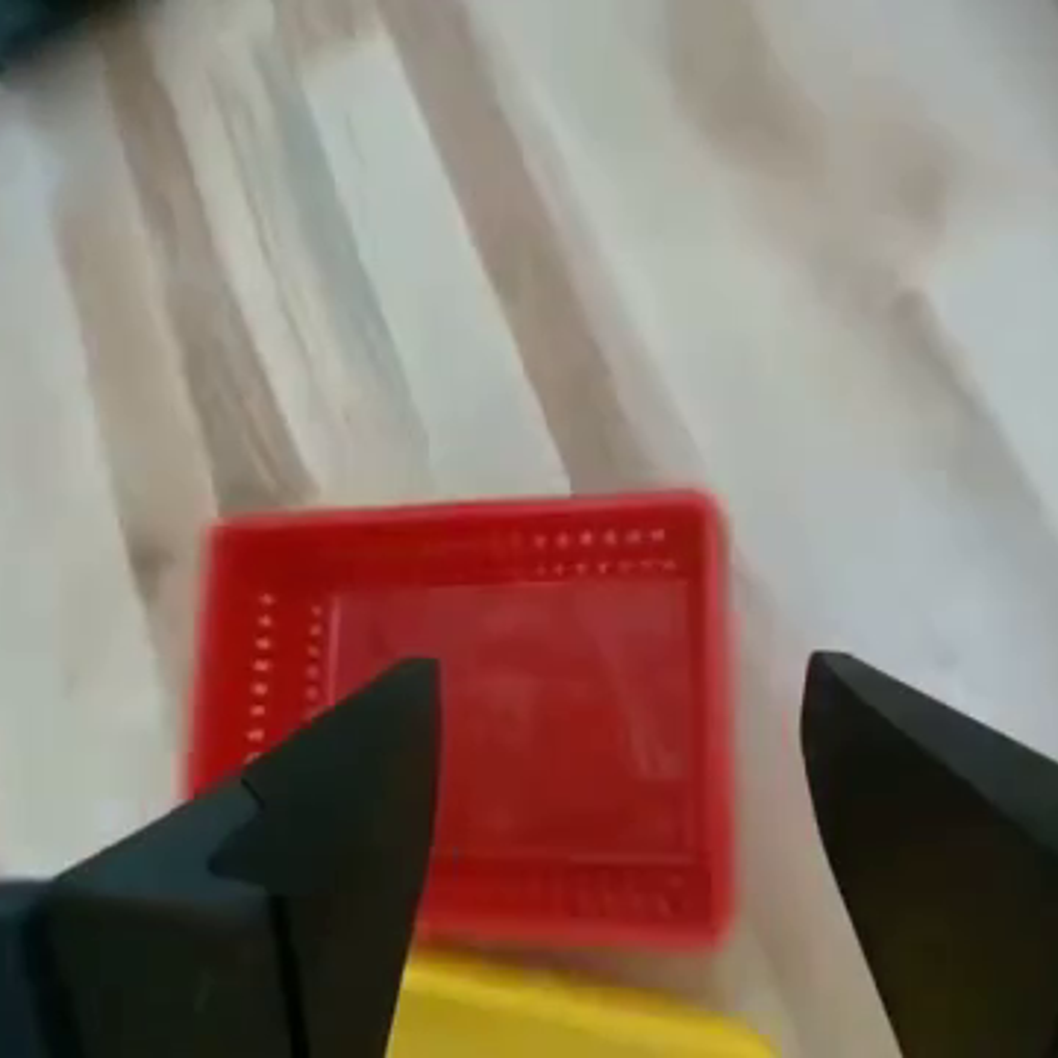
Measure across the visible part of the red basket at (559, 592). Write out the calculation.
Real span ~ 11.0 cm
Opposite edges: (461, 506), (461, 936)
Span in pixels = 936 - 506 = 430 px
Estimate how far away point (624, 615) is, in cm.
29.1
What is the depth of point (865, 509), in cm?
29.4
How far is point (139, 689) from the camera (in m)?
0.35
